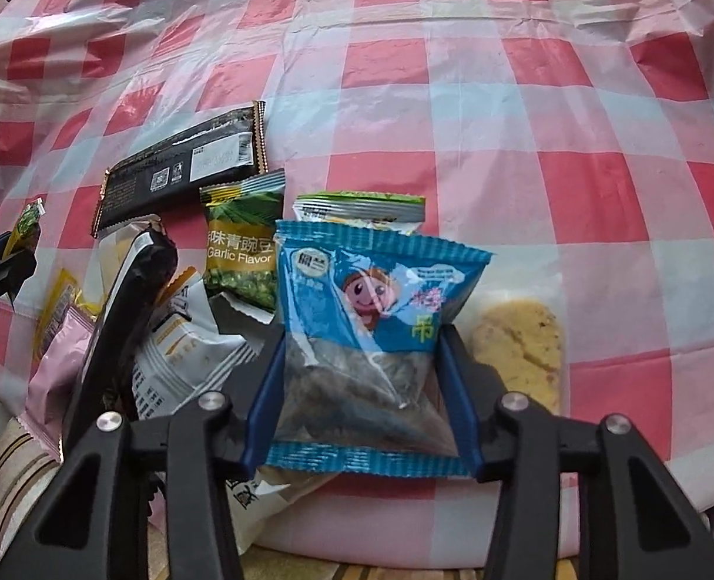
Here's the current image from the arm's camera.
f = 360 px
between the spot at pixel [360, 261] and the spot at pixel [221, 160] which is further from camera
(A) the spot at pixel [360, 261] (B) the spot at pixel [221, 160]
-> (B)
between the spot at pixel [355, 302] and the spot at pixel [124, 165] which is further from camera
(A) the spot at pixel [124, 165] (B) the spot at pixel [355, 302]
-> (A)
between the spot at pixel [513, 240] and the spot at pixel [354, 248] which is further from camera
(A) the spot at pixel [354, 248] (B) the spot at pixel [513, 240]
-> (B)
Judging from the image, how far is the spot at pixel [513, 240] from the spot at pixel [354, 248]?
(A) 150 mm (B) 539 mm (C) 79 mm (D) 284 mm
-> (C)
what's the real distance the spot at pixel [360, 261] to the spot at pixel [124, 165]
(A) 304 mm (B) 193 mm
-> (B)
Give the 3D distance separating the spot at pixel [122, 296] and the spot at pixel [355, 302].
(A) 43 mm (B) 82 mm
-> (B)
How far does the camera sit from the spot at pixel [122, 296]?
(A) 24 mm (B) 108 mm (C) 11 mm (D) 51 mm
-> (B)
